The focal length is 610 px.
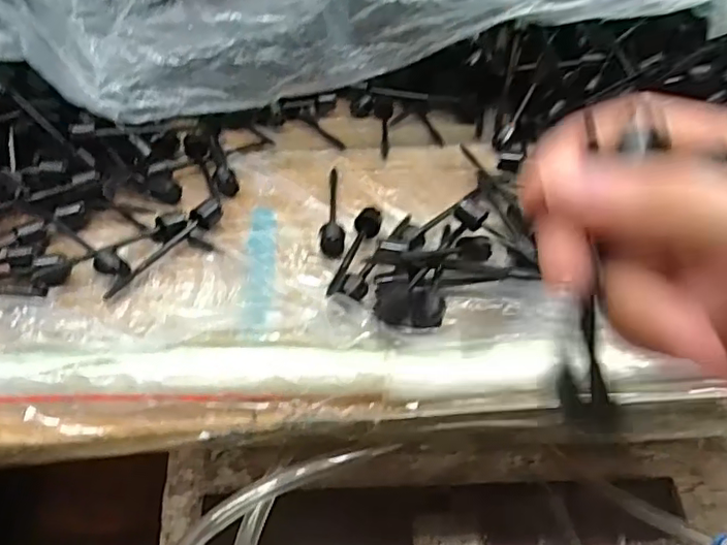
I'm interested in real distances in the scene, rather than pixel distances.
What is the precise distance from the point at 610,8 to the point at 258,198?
256 mm

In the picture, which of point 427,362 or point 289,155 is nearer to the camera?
point 427,362

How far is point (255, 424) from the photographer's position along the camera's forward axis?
0.844ft

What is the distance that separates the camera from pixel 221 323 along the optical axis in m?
0.27

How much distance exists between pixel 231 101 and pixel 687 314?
11.54 inches

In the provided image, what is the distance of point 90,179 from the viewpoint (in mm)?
360

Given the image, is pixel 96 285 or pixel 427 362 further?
pixel 96 285

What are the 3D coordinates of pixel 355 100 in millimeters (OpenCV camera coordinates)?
(-7, -136, 484)

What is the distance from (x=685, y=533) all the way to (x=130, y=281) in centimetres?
28.9

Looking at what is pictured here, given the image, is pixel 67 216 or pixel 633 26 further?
pixel 633 26

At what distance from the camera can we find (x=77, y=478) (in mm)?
399

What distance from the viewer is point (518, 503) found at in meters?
0.32

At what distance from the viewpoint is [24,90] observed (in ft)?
1.21

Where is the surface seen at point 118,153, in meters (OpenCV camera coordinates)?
(-0.160, -0.078, 0.390)

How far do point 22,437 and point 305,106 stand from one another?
317mm

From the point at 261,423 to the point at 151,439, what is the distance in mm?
47

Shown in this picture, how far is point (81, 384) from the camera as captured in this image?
254 mm

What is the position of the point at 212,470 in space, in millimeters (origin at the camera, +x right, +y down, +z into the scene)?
(-85, 111, 338)

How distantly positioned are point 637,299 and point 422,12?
10.97 inches

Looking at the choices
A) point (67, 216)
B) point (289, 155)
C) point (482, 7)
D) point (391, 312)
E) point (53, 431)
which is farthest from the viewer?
point (289, 155)

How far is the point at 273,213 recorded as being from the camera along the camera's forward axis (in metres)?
0.37

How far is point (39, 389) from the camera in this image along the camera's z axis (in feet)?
0.84

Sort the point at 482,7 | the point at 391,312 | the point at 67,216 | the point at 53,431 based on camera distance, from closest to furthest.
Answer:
the point at 53,431
the point at 391,312
the point at 67,216
the point at 482,7
